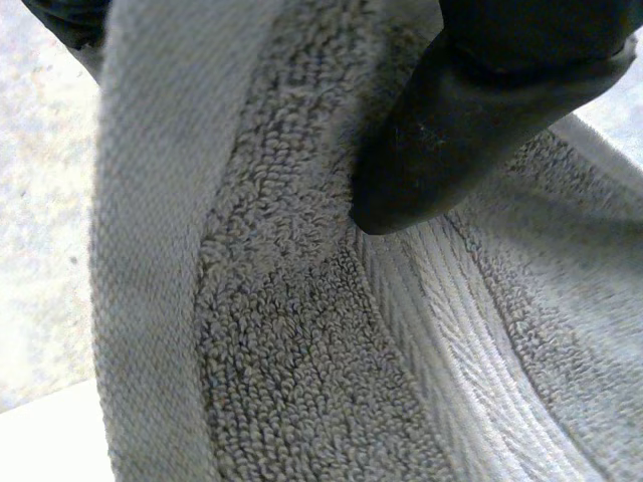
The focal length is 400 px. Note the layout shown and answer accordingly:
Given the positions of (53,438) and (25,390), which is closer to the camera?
(53,438)

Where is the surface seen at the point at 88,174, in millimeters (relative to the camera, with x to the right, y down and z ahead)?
(-266, -80, 446)

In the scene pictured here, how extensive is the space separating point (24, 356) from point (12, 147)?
22.7 cm

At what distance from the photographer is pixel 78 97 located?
440mm

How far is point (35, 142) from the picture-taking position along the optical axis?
42.4cm

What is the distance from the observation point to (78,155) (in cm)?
44.2

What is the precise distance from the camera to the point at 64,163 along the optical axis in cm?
43.6

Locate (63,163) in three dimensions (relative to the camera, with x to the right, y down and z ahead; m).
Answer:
(-0.288, -0.091, 0.436)

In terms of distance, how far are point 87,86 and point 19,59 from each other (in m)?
0.07

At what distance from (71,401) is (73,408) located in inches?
1.07

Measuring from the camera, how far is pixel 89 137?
1.462ft

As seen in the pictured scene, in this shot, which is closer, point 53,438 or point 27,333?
point 53,438

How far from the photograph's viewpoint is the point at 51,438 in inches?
12.47

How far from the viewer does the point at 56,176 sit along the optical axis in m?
0.43

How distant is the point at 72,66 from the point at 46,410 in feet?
1.20

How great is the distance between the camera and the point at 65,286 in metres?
0.44
